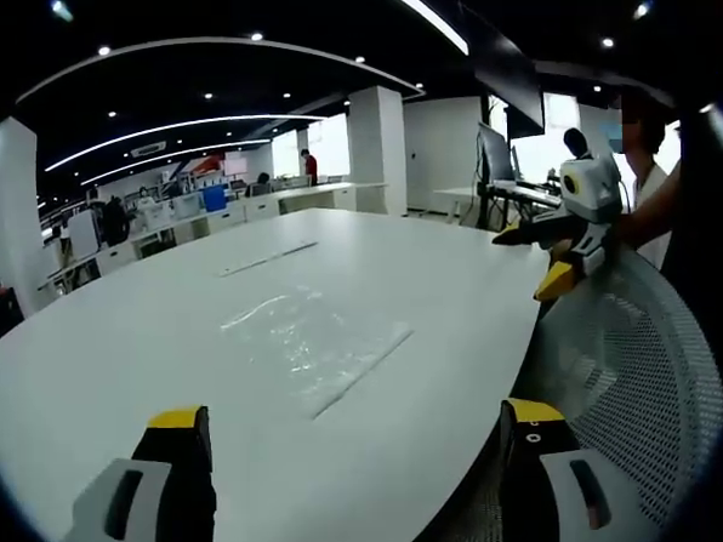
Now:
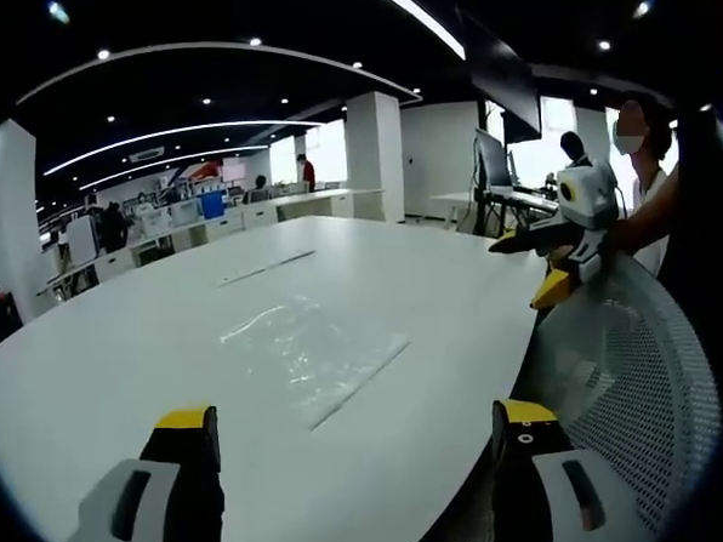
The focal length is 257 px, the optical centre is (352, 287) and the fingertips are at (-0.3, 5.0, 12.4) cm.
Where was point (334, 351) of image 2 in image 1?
[336, 340]
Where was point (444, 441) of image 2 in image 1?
[446, 432]
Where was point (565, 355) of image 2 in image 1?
[566, 352]
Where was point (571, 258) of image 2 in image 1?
[575, 251]
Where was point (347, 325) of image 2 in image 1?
[350, 315]
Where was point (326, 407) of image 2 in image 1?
[328, 396]
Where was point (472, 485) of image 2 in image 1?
[474, 478]
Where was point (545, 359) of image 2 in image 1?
[547, 353]
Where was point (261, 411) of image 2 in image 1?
[261, 401]
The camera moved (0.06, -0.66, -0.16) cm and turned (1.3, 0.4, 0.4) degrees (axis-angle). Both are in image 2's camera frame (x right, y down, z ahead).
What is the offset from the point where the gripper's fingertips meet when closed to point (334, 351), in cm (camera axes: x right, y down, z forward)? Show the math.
In image 1: (336, 340)
Lens distortion: small
Corrected for the turn = (336, 340) rotated by (-1.3, -0.4, -0.4) degrees = (335, 346)
Disparity in y = 346 - 351 = -5 px, too small to triangulate
Depth by eye ≈ 32.1 cm
Right of the camera = (x - centre x) · depth / focal length = (334 - 352) · 32.1 / 257 = -2.2 cm
Down from the camera = (y - centre y) · depth / focal length = (351 - 287) · 32.1 / 257 = 8.0 cm
Offset = (right, down, depth) - fingertips = (-2.2, 8.0, 32.1) - (-0.3, 5.0, 12.4) = (-1.9, 3.0, 19.7) cm
Would closing now pinch that exact spot? no
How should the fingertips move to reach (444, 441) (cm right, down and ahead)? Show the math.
In image 1: (446, 432)
Lens distortion: too large to triangulate
Depth by eye ≈ 18.6 cm
Right of the camera ≈ 8.1 cm
Down from the camera ≈ 13.6 cm
Offset = (right, down, depth) - fingertips = (8.1, 13.6, 18.6) - (-0.3, 5.0, 12.4) = (8.4, 8.6, 6.2) cm
Would closing now pinch that exact spot? no
